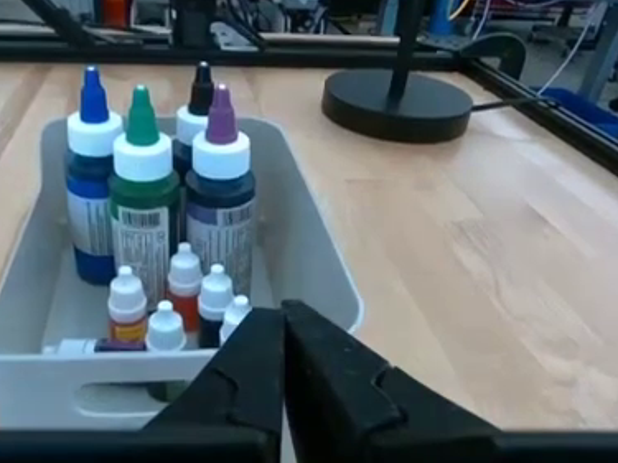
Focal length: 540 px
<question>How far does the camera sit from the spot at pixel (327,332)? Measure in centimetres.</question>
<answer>Approximately 9.0 centimetres.</answer>
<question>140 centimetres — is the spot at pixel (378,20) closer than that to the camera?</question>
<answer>No</answer>
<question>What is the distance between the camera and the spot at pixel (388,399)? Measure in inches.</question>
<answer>It's about 2.7 inches away.</answer>
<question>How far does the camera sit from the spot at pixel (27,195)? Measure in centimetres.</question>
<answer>It's 36.6 centimetres away.</answer>
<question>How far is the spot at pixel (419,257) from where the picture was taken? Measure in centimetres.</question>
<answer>Somewhere near 36.6 centimetres.</answer>
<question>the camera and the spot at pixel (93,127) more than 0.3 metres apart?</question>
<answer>No</answer>
